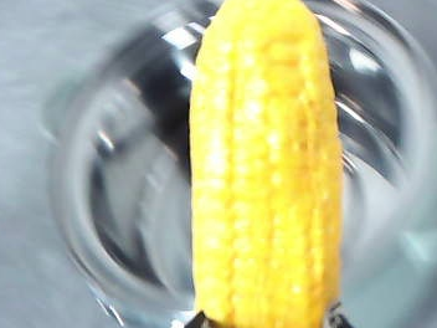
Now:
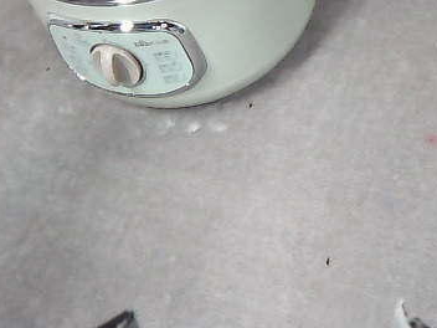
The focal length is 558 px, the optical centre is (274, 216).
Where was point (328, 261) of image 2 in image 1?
out of view
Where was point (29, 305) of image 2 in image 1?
out of view
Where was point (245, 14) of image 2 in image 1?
hidden
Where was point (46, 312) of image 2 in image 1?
out of view
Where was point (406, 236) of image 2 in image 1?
out of view
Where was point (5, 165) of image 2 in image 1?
out of view
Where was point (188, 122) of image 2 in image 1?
out of view
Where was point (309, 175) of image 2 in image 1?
out of view
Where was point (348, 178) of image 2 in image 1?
out of view
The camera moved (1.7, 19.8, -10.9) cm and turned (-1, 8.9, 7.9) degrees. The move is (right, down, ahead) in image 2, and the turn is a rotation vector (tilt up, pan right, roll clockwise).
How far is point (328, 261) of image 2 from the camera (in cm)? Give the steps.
Match in image 1: out of view, so can't triangulate
Depth ≈ 41.8 cm
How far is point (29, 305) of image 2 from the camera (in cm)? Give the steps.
Match in image 1: out of view, so can't triangulate
Depth ≈ 44.1 cm
